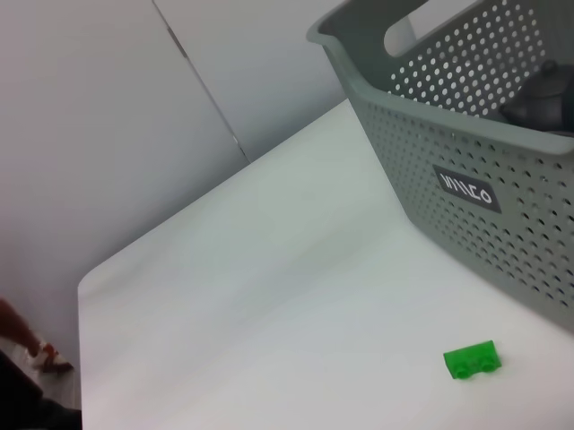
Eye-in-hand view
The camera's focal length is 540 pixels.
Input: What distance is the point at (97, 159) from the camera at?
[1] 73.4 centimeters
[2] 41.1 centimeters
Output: [1] 73.4 centimeters
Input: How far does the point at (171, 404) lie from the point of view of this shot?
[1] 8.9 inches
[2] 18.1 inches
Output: [2] 18.1 inches
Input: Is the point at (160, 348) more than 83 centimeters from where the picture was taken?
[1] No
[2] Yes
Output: [1] No
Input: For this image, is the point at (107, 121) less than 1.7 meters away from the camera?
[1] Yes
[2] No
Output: [1] Yes
